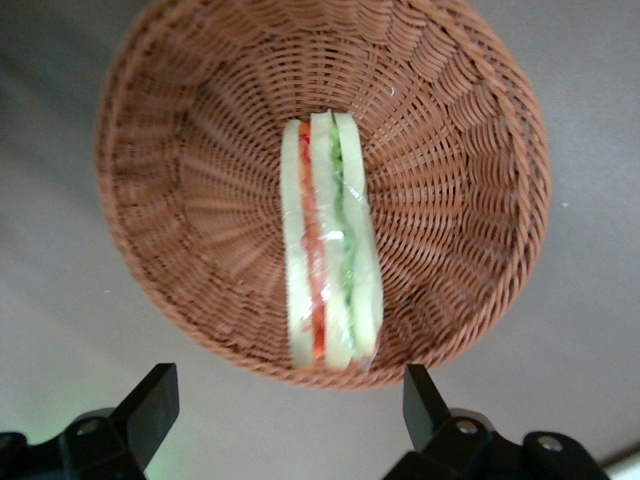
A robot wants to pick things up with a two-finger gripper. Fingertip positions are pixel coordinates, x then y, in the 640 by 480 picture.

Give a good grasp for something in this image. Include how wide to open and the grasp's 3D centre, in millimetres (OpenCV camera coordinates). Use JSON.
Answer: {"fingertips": [[269, 300], [407, 285]], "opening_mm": 82, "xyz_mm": [7, 27, 221]}

